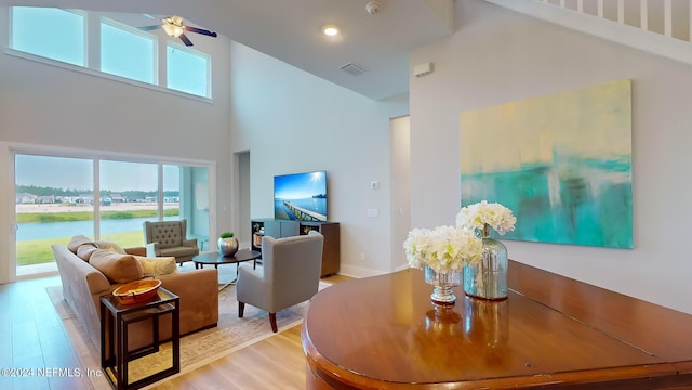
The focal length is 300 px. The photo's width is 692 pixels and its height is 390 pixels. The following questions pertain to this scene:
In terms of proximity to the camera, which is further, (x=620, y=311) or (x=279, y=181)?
(x=279, y=181)

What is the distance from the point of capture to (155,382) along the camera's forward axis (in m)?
2.11

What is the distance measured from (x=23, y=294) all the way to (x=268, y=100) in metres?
4.94

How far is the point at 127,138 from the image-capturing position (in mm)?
5875

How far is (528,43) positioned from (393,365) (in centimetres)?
261

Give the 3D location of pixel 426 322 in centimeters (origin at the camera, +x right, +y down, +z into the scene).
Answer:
(28, 44, 103)

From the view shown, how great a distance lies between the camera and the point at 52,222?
520 centimetres

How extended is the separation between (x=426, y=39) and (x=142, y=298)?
321cm

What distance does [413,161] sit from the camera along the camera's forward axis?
3.04 m

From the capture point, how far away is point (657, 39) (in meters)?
1.82

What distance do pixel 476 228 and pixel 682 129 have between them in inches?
62.3

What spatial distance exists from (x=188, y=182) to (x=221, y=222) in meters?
1.19

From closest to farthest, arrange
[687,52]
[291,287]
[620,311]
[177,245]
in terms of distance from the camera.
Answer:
[620,311], [687,52], [291,287], [177,245]

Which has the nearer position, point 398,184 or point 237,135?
point 398,184

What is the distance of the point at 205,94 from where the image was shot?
714 cm

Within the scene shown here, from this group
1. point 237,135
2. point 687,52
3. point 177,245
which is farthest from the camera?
point 237,135

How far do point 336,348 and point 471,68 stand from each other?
2633 millimetres

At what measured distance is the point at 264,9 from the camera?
228 centimetres

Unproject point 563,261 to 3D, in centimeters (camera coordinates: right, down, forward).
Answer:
(161, 49, 220)

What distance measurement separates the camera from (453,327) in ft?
3.24

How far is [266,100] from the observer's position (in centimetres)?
643

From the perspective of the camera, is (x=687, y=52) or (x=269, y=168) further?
(x=269, y=168)

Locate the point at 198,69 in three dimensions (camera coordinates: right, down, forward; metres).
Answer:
(-3.48, -2.95, 7.05)
